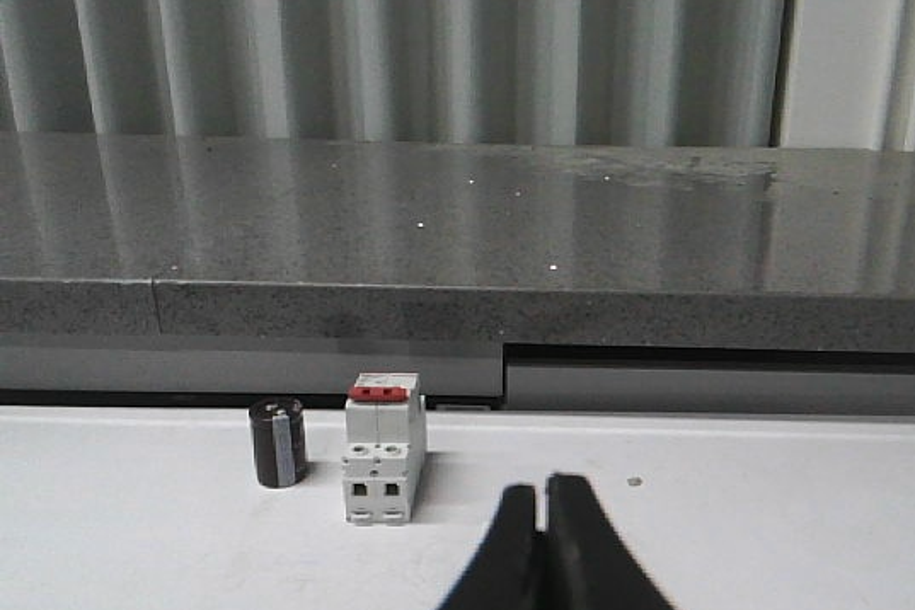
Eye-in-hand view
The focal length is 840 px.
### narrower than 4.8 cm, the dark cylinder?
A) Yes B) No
A)

